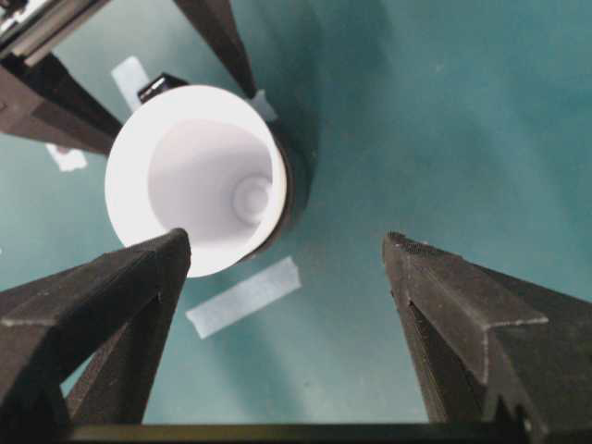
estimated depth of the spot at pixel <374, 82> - 29.7 cm
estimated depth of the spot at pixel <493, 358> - 8.5 cm
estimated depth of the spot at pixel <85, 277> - 10.5 cm
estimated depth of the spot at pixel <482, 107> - 29.3 cm
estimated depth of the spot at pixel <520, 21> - 28.7 cm
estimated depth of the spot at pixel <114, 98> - 31.3 cm
